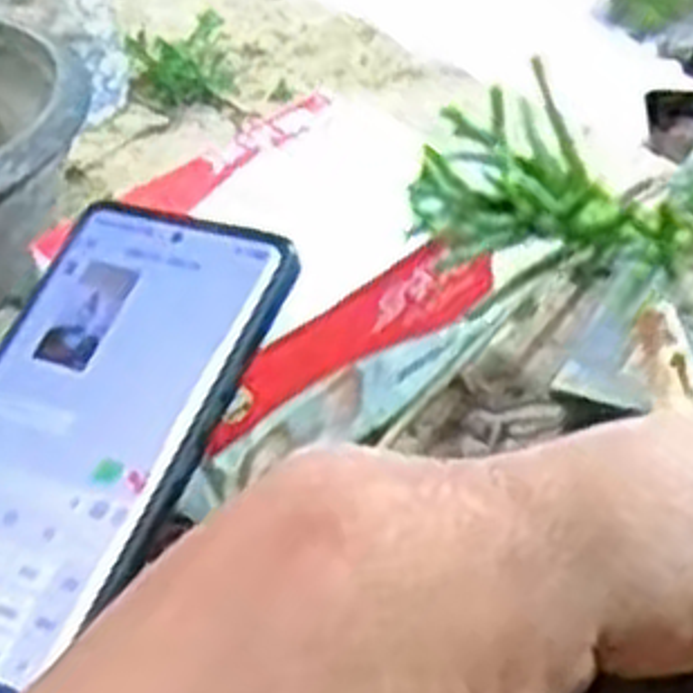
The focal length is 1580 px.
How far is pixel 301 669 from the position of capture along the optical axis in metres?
0.155

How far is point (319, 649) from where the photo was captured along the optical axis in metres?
0.156

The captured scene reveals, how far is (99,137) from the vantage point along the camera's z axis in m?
0.653

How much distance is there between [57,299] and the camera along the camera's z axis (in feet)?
1.502

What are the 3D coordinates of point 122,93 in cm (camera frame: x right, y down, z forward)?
(-9.6, -10.9, 66.7)

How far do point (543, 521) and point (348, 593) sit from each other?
0.068 ft

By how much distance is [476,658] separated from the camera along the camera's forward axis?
0.156 m

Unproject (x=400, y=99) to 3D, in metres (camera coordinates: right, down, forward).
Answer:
(0.023, -0.104, 0.664)

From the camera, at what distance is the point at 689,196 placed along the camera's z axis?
1.599 ft

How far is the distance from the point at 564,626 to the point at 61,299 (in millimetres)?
318

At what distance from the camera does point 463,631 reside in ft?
0.514

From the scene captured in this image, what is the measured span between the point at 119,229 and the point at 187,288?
3.0 cm

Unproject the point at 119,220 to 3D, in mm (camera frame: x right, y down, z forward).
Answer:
(-68, -37, 467)

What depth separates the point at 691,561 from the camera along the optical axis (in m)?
0.162

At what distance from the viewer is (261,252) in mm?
445
